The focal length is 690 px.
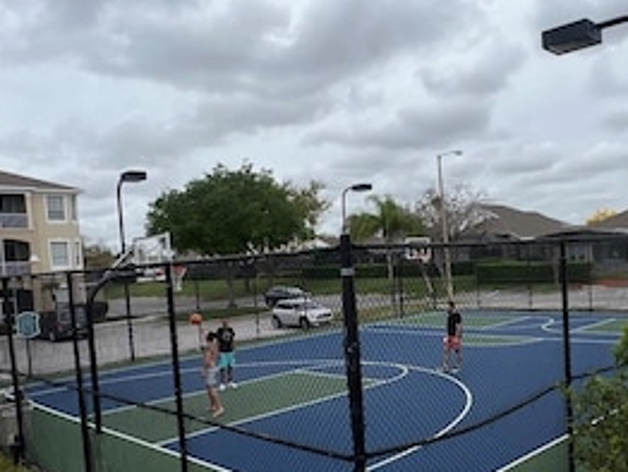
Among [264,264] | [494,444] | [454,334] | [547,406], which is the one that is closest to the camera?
[264,264]

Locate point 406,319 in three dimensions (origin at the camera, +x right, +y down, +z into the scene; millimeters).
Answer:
(800, 720, 5704)

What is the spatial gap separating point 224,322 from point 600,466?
4.25 meters

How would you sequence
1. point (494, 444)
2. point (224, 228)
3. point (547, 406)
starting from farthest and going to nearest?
point (224, 228) > point (547, 406) > point (494, 444)

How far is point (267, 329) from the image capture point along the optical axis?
7000 millimetres

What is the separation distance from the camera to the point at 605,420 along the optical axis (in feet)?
15.7

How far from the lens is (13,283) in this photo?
1047cm

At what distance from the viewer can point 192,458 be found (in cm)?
1064

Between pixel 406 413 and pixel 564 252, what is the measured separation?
6072mm

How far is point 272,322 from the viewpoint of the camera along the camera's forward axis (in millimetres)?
6701

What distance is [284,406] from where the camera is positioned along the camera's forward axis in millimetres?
13532

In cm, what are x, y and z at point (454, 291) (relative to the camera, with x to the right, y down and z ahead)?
(137, 54, 647)

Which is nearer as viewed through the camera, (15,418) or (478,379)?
(15,418)

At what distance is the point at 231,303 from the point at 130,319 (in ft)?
9.91

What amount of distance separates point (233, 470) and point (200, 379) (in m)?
8.28

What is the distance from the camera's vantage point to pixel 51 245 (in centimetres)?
4743

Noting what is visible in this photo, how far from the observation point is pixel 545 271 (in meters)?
10.3

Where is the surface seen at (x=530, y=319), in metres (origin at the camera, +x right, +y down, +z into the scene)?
(4.84, 1.88, 14.59)

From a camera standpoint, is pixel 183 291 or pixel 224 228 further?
pixel 224 228

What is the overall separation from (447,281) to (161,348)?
4.95 m

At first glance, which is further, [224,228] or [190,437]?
[224,228]

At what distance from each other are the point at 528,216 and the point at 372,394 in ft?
211

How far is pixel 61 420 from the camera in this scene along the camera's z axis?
43.4ft
